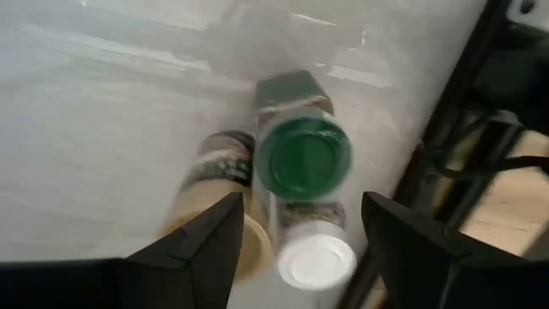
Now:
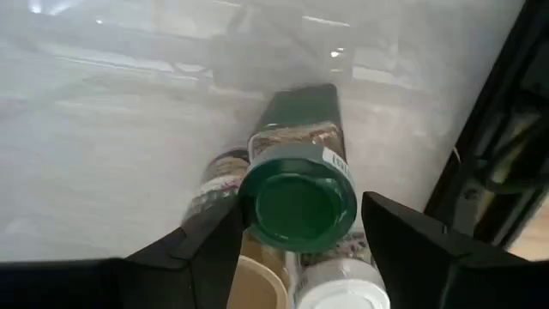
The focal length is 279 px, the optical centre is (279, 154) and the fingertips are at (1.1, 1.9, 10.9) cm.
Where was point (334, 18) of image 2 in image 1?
[321, 17]
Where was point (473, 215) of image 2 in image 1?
[434, 198]
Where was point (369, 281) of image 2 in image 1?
[339, 238]
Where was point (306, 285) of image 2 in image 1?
[287, 242]
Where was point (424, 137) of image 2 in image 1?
[394, 130]
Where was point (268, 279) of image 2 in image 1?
[256, 232]
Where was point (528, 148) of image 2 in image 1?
[480, 142]
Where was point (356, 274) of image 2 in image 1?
[329, 233]
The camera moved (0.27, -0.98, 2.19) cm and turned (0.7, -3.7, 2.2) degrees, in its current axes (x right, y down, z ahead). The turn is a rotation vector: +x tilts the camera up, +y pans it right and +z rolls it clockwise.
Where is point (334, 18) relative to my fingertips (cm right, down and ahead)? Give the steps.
Same point in image 1: (321, 17)
Lens distortion: small
Without the rotation = (321, 17) rotated by (-0.7, 3.7, -2.2) degrees = (334, 18)
Disparity in x = 334 - 334 = 0 px, too small to triangulate
Estimated depth ≈ 17.3 cm
Right of the camera = (x - centre x) * depth / focal length = (334 - 279) * 17.3 / 279 = 3.4 cm
Down from the camera = (y - centre y) * depth / focal length = (18 - 154) * 17.3 / 279 = -8.4 cm
Offset = (right, down, depth) - fingertips = (3.4, -8.4, 17.3) - (1.1, 1.9, 10.9) = (2.3, -10.3, 6.4) cm
Between the fingers? no
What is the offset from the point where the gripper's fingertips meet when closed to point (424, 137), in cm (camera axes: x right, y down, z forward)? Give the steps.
Same point in image 1: (394, 130)
Lens distortion: small
Without the rotation = (394, 130) rotated by (-0.7, 3.7, -2.2) degrees = (415, 128)
Disparity in x = 415 - 424 = -9 px, too small to triangulate
Estimated depth ≈ 21.2 cm
Right of the camera = (x - centre x) * depth / focal length = (424 - 279) * 21.2 / 279 = 11.0 cm
Down from the camera = (y - centre y) * depth / focal length = (137 - 154) * 21.2 / 279 = -1.3 cm
Offset = (right, down, depth) - fingertips = (11.0, -1.3, 21.2) - (1.1, 1.9, 10.9) = (9.9, -3.2, 10.3) cm
Between the fingers? no
